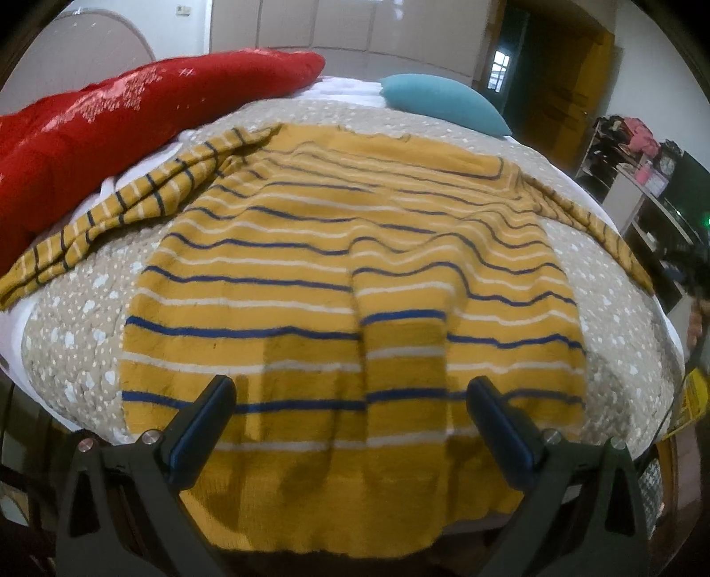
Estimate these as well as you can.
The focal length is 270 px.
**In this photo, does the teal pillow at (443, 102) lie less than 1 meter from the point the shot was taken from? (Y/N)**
Y

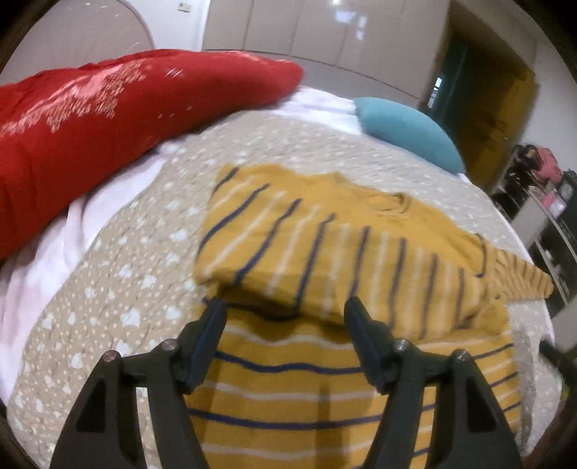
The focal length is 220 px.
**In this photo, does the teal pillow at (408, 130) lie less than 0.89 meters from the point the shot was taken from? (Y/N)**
Y

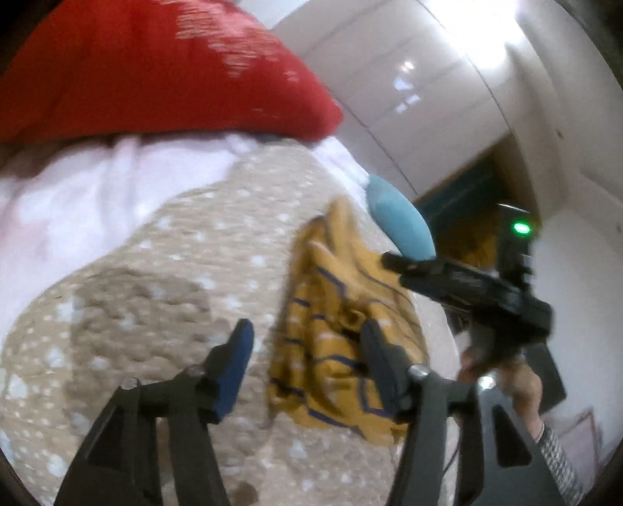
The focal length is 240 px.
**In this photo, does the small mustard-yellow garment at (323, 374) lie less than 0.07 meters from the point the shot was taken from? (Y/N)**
N

